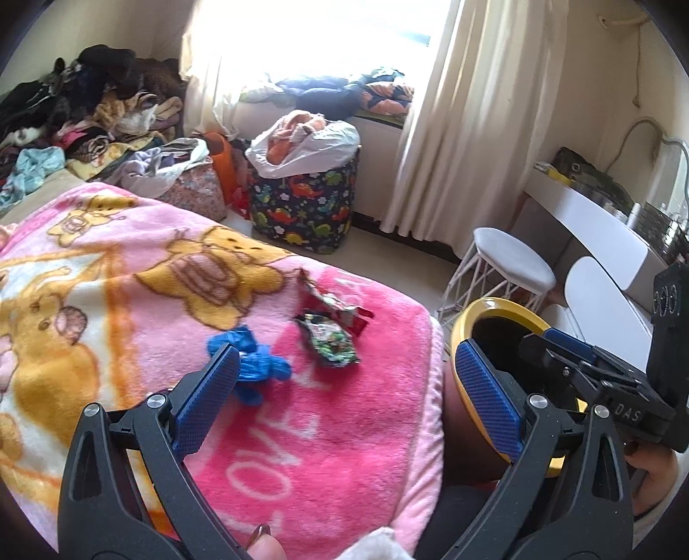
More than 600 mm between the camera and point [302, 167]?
Yes.
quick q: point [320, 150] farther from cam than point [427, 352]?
Yes.
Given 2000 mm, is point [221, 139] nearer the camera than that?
Yes.
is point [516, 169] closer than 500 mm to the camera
No.
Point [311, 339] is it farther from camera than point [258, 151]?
No.
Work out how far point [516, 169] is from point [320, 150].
941 mm.
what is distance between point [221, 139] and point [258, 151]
496 mm.
